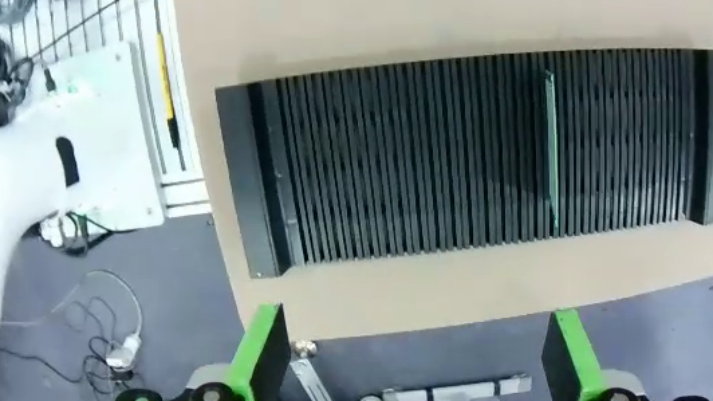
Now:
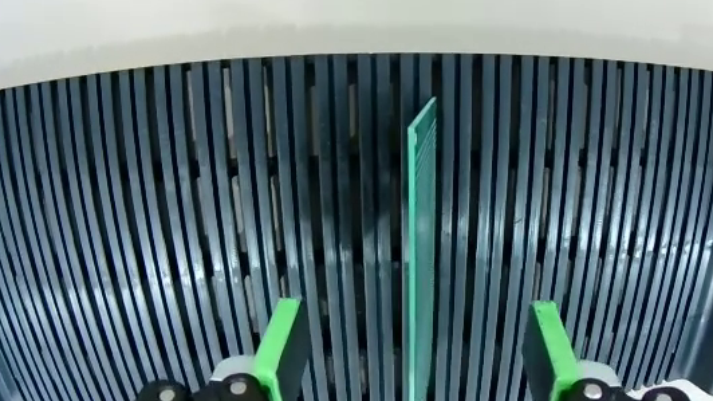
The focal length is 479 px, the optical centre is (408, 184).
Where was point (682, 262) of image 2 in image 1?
[670, 150]
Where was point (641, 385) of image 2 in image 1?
[662, 224]
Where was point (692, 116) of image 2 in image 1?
[663, 72]
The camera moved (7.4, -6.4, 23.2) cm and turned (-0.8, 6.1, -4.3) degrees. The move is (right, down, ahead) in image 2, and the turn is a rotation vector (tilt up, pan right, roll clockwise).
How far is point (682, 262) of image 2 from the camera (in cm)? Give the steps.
Same point in image 1: (670, 150)
Lens distortion: too large to triangulate
Depth by eye ≈ 21.5 cm
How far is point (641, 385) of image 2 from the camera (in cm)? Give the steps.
Same point in image 1: (662, 224)
Lens distortion: too large to triangulate
Depth by eye ≈ 23.5 cm
